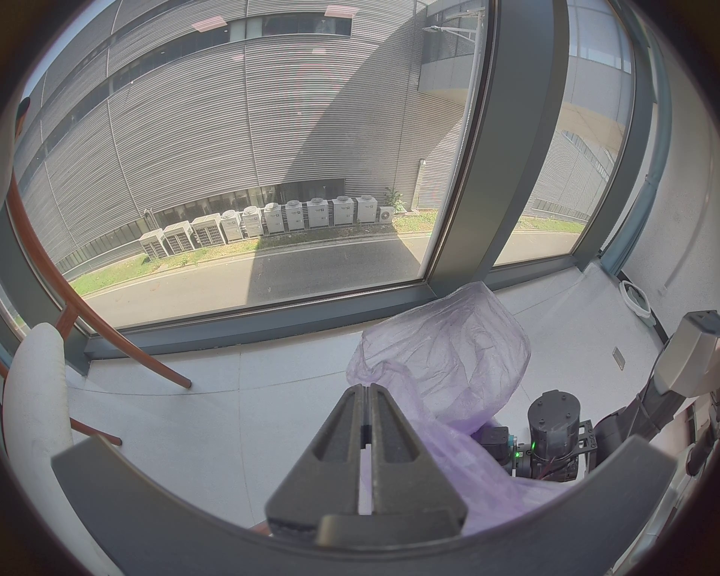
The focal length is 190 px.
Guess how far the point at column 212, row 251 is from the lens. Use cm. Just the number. 40.4
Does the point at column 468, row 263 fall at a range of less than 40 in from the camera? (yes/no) yes
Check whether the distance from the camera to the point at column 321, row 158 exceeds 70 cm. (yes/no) no
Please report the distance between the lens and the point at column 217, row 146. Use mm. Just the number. 259
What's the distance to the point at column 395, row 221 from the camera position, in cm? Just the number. 49.4
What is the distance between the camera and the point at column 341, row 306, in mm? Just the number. 573
